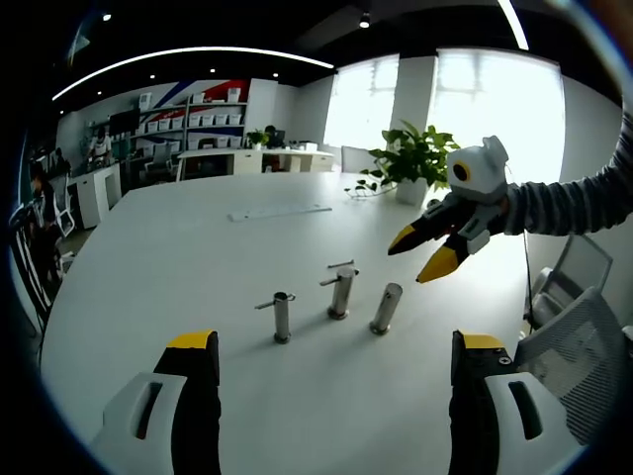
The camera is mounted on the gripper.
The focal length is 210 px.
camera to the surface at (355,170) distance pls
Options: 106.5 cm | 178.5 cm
178.5 cm
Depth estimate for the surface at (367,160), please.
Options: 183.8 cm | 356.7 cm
183.8 cm
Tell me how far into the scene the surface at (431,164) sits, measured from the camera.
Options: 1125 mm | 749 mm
749 mm
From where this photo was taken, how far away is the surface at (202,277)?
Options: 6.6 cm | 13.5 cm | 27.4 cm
27.4 cm
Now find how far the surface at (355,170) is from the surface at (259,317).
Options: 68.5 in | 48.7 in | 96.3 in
68.5 in
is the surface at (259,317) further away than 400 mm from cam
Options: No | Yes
No
